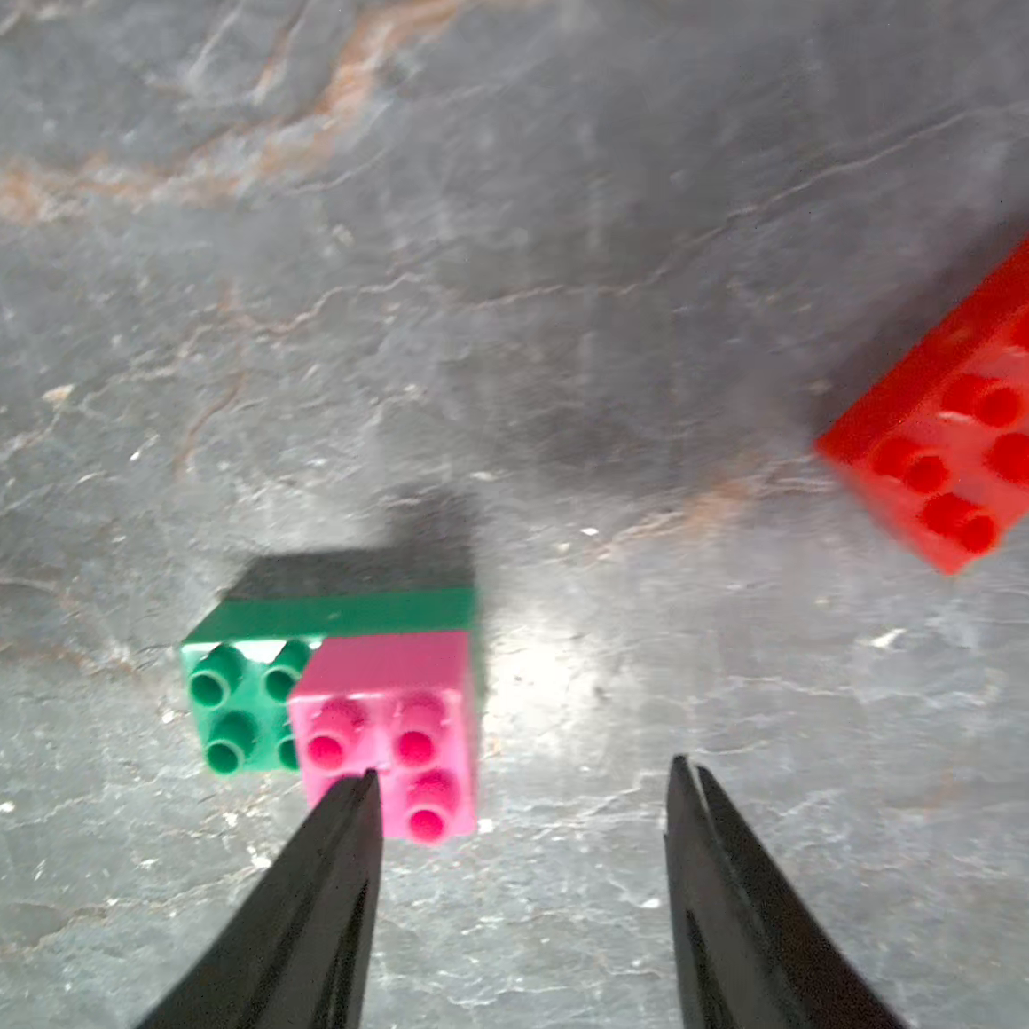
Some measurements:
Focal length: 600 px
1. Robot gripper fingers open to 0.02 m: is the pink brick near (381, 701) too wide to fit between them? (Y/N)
Y.
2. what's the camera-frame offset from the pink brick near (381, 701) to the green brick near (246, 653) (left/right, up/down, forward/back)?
Left 0.034 m; up 0.004 m; forward 0.019 m.
